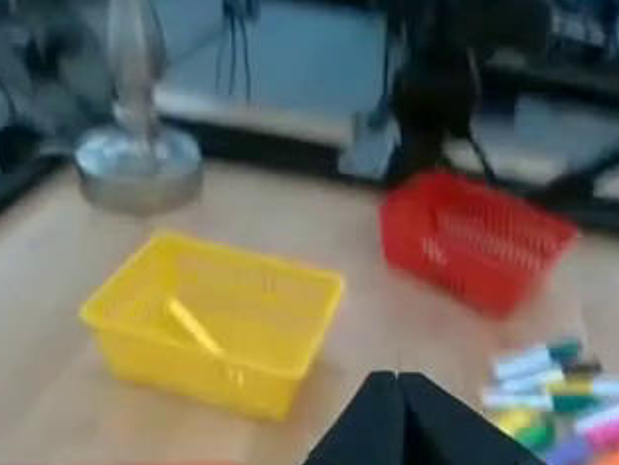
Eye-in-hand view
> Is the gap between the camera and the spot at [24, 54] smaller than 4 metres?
yes
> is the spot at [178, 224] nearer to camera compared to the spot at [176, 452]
no
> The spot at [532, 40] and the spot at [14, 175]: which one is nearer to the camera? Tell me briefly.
The spot at [532, 40].
